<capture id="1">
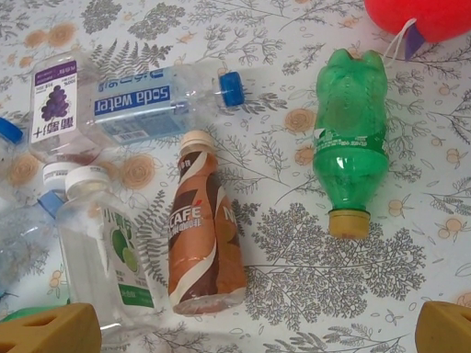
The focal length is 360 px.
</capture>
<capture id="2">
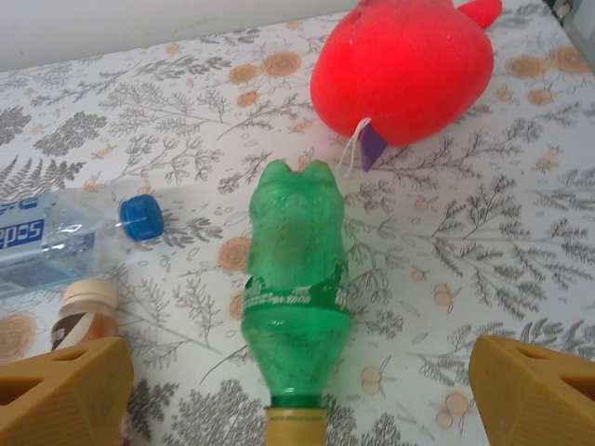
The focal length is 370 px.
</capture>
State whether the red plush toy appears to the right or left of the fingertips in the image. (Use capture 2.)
Right
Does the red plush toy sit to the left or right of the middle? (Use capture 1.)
Right
